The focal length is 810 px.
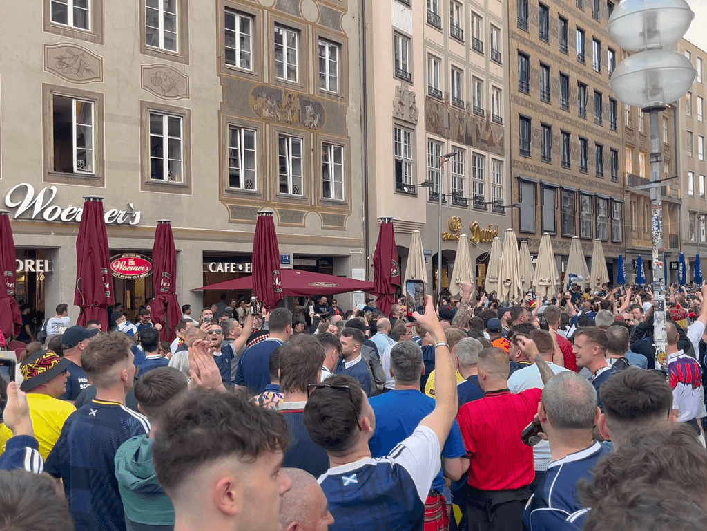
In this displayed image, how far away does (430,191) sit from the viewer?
29.8 meters

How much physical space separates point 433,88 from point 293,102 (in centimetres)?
748

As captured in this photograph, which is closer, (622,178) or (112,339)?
(112,339)

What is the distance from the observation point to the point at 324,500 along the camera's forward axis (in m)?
2.67

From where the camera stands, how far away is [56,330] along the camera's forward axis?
49.1ft

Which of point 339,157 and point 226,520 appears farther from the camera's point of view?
point 339,157

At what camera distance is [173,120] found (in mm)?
21706

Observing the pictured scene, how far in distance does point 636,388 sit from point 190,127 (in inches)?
762

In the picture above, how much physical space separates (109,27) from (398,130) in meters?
11.0

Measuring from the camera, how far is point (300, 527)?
2596 millimetres

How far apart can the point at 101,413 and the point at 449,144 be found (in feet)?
90.0

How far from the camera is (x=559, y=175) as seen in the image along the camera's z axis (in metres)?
40.1

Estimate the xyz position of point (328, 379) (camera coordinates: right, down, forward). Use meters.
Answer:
(-0.11, 0.53, 3.77)

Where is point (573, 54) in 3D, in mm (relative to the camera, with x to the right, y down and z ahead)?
(11500, -11030, 41883)

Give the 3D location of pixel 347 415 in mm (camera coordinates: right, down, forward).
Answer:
(-25, 642, 3454)

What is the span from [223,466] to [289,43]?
77.4 ft

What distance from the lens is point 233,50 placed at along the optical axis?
2313 centimetres

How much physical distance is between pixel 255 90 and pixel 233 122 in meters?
1.30

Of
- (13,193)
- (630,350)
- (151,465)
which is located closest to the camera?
(151,465)

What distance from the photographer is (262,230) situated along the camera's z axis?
17.3m

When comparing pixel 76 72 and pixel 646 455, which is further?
pixel 76 72

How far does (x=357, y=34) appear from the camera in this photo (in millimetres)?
26634

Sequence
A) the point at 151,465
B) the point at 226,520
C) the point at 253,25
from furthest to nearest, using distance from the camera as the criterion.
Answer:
the point at 253,25 → the point at 151,465 → the point at 226,520
